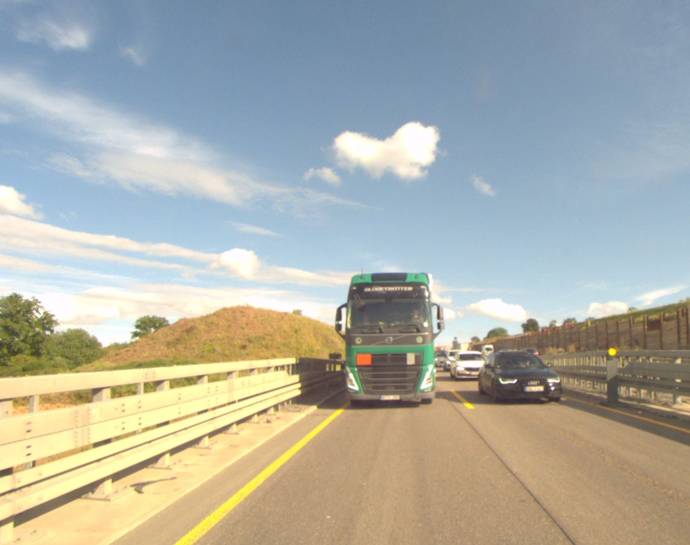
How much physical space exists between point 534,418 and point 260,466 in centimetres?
649

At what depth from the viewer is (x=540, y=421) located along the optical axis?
33.4 ft

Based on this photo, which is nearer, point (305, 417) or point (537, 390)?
point (305, 417)

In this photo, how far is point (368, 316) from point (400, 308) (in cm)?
122

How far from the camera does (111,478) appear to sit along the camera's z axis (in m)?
5.16

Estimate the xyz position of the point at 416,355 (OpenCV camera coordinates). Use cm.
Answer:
(200, 223, 1344)

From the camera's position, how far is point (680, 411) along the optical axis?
10.2 metres

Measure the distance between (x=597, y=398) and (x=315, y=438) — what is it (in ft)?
29.5

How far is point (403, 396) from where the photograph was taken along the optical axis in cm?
1289

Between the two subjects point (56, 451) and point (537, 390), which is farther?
point (537, 390)

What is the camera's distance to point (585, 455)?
6890 mm

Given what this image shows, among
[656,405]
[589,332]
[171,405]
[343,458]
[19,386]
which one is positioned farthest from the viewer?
[589,332]

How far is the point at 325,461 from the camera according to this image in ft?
24.7

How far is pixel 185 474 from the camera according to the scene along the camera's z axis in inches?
267

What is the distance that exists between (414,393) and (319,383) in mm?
4370

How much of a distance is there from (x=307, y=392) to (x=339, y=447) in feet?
20.8

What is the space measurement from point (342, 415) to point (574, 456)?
6984mm

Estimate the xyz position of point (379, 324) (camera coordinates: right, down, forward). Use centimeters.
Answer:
(110, 158, 1526)

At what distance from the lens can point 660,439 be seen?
7740 millimetres

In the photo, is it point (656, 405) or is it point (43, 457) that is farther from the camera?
point (656, 405)

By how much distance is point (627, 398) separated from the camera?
43.2 ft

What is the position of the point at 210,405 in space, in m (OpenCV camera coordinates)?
(-1.99, 2.02, 7.79)

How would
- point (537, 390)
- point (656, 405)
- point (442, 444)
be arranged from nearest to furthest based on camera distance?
point (442, 444)
point (656, 405)
point (537, 390)
